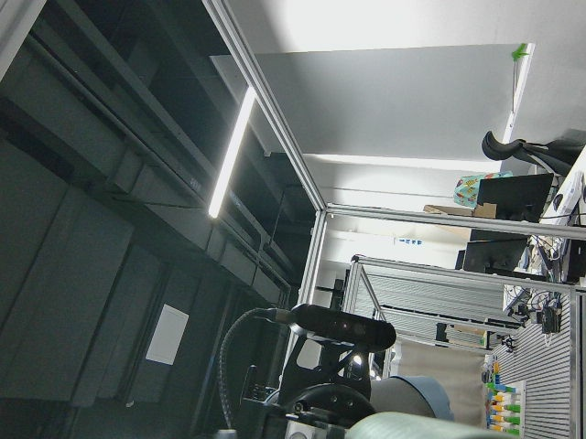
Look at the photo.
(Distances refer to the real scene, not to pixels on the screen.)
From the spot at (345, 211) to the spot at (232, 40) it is 0.80 metres.
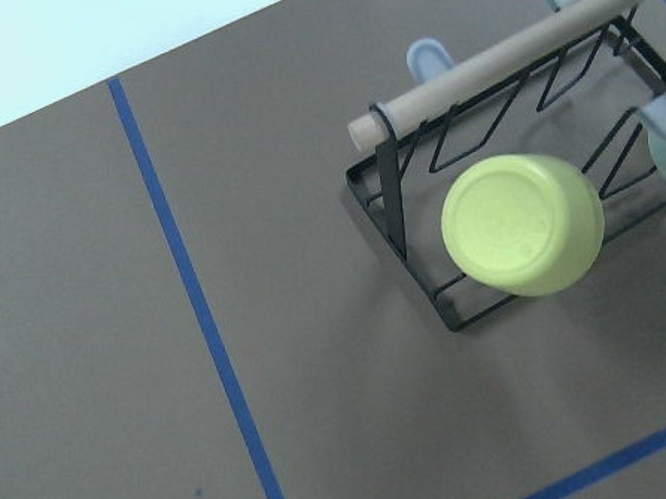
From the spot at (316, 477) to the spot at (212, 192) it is 0.21 metres.
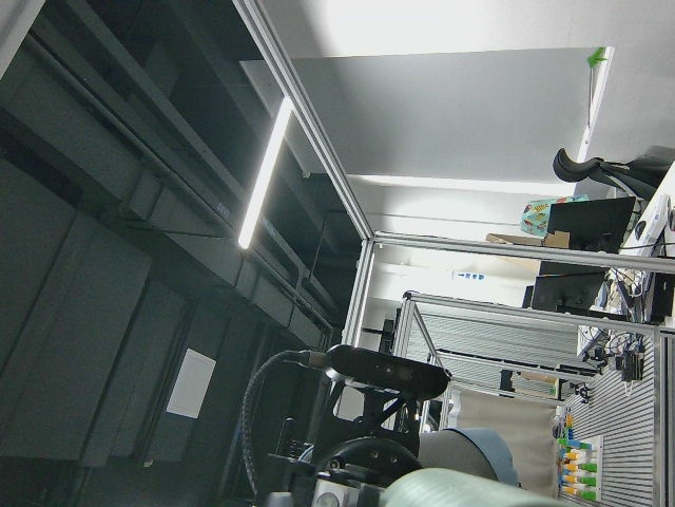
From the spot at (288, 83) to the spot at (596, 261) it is 0.95 metres.
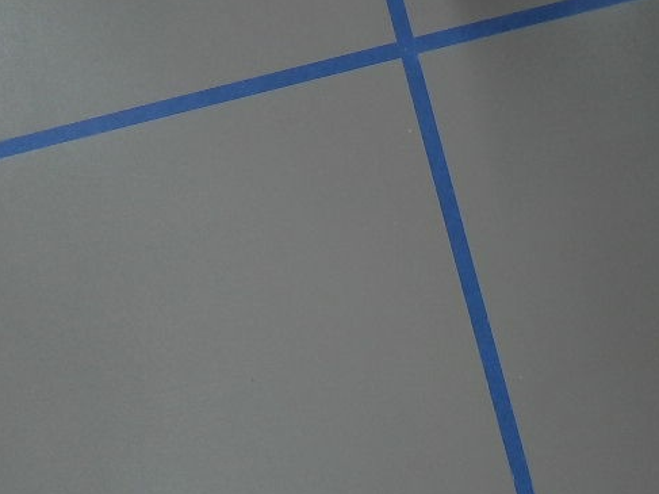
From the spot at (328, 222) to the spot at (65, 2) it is 0.21 metres.
